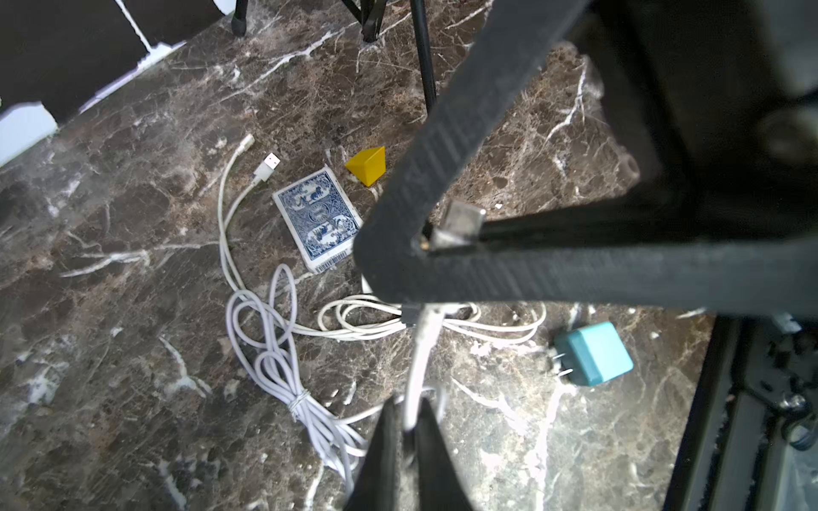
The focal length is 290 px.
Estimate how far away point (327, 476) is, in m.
0.23
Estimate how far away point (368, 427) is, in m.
0.24
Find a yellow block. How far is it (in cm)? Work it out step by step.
Location: (367, 164)
Edge pixels: (355, 176), (385, 150)
Size in the image = √((385 - 355)² + (176 - 150)²) = 40 px
Physical size ≈ 4.1 cm
Distance from the camera = focal length · physical size / size in the image = 290 · 4.1 / 40 = 29.7 cm
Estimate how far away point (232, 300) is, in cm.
25.4
